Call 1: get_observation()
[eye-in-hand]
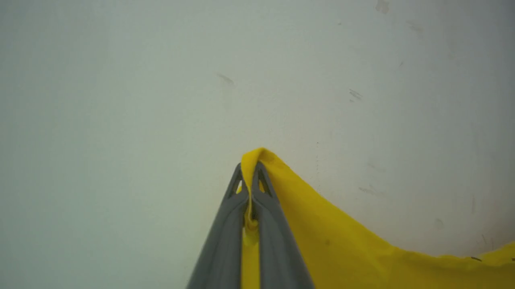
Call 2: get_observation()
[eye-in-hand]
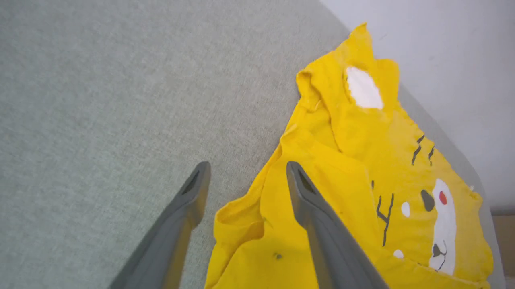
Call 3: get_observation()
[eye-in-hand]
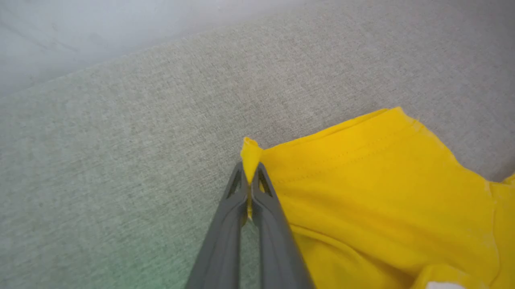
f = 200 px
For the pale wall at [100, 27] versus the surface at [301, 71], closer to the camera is the surface at [301, 71].
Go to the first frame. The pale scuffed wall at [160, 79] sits 211 mm from the camera.
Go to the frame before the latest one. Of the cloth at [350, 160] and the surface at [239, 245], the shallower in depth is the surface at [239, 245].
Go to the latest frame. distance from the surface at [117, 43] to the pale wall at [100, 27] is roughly 25 mm
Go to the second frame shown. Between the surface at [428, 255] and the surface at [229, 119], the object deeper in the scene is the surface at [428, 255].
